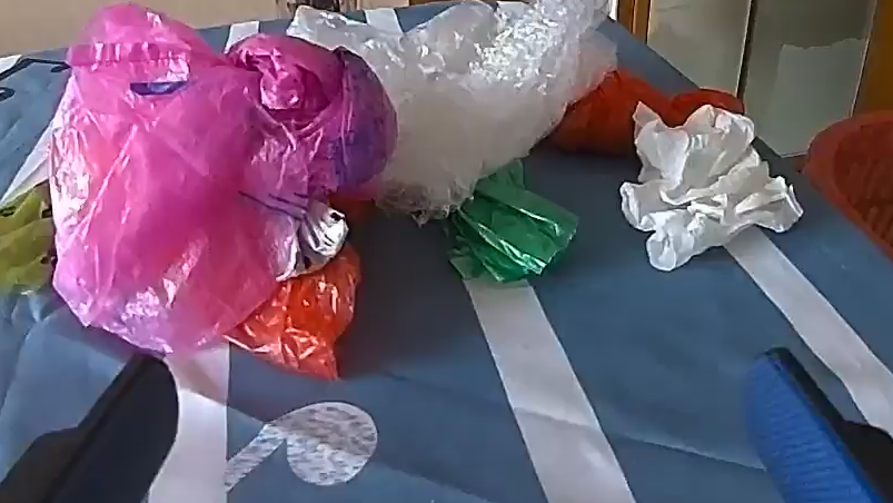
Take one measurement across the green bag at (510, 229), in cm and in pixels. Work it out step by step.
Actual size ≈ 5.3 cm
Opposite edges: (463, 279), (542, 197)
Size in pixels = √((542 − 463)² + (279 − 197)²) = 114 px
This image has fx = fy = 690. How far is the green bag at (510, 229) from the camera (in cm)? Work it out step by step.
Distance = focal length × actual size / size in pixels = 690 × 5.3 / 114 = 32.1 cm
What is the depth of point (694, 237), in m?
0.30
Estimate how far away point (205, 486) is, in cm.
19.9
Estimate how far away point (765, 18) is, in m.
1.55
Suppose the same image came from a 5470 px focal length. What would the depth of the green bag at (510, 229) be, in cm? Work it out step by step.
Distance = focal length × actual size / size in pixels = 5470 × 5.3 / 114 = 254.3 cm
